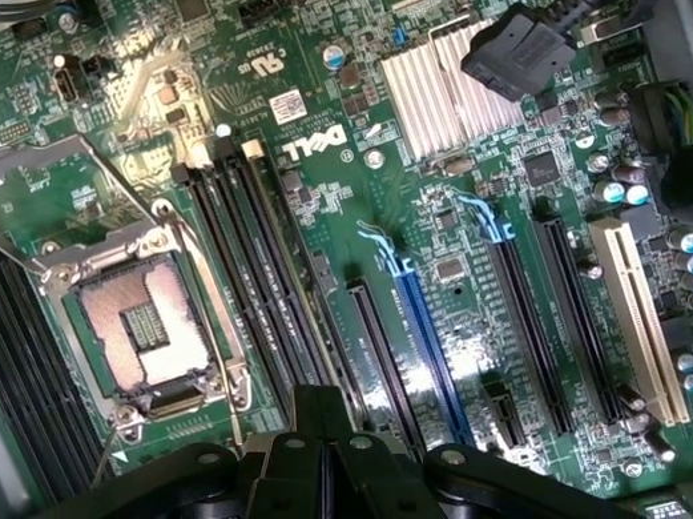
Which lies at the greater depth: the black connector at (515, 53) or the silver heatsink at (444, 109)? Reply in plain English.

Seen from the camera, of the black connector at (515, 53) and the silver heatsink at (444, 109) the further one is the silver heatsink.

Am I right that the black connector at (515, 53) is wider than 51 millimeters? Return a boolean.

false

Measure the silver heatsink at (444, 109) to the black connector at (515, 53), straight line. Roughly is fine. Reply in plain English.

The vector from the silver heatsink at (444, 109) to the black connector at (515, 53) has a length of 6 centimeters.

